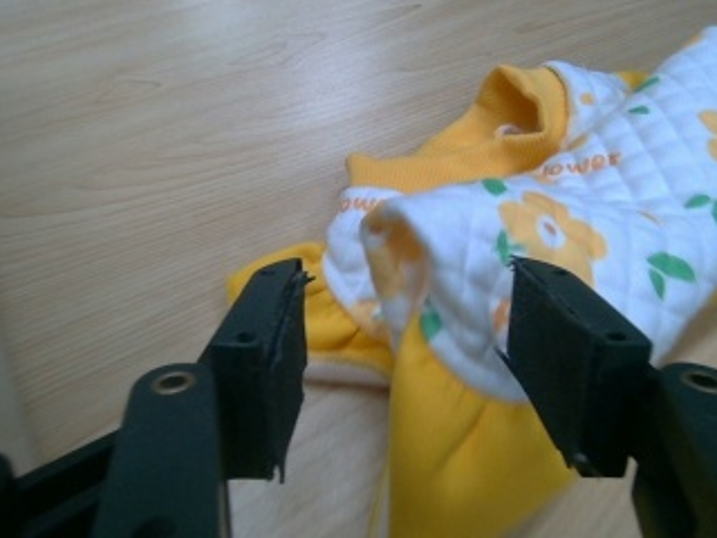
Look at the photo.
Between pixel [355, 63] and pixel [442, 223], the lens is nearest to pixel [442, 223].
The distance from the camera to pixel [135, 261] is 182 mm.
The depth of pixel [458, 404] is 95 mm.
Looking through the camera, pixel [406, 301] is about 114 mm away.
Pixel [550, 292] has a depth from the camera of 80 mm.
